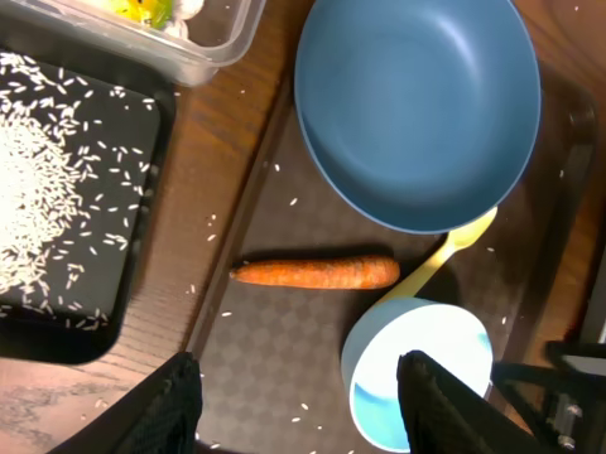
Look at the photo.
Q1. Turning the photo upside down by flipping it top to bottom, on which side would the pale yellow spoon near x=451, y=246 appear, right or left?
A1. right

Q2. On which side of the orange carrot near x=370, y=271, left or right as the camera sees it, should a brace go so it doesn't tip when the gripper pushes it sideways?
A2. right

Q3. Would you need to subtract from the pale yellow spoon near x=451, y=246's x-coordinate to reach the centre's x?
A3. yes

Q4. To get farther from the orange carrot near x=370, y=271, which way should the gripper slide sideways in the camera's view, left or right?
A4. left

